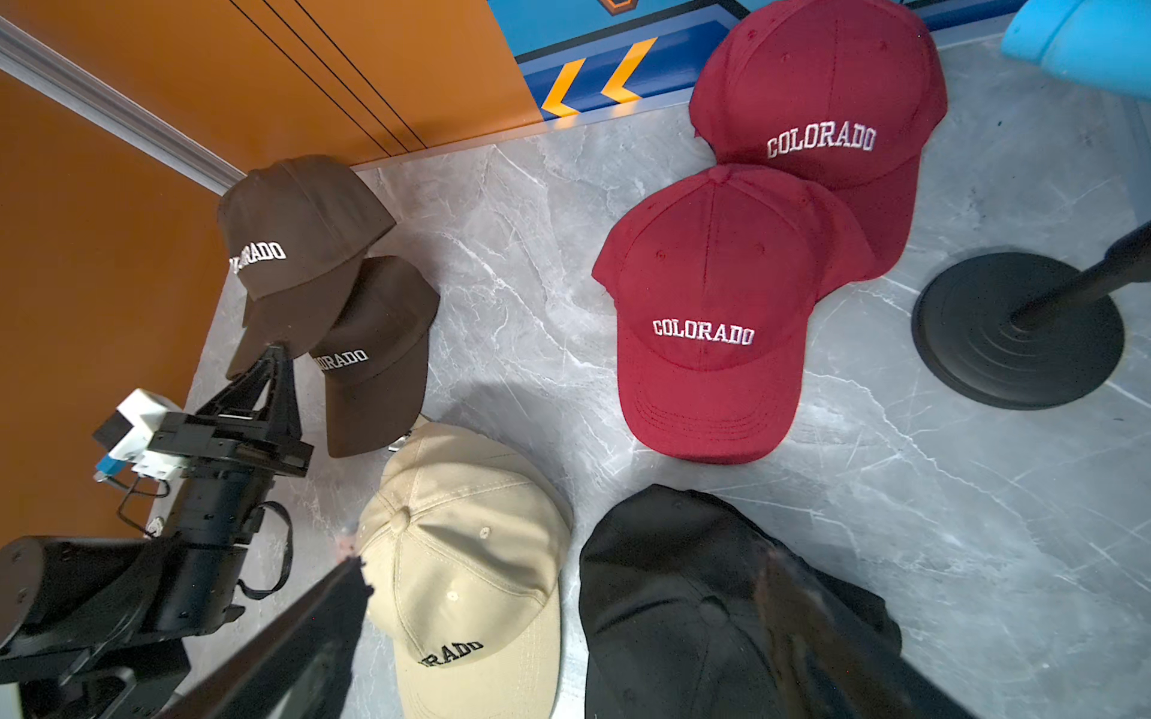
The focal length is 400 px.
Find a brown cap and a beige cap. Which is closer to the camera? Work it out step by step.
Brown cap: pixel (301, 215), depth ≈ 42.3 cm
Beige cap: pixel (465, 520), depth ≈ 31.3 cm
Compare the depths: 31.3 < 42.3
Closer: beige cap
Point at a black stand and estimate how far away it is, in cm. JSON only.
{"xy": [1017, 323], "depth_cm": 29.1}
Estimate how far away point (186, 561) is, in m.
0.286
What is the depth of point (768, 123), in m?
0.347
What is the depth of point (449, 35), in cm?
46.8
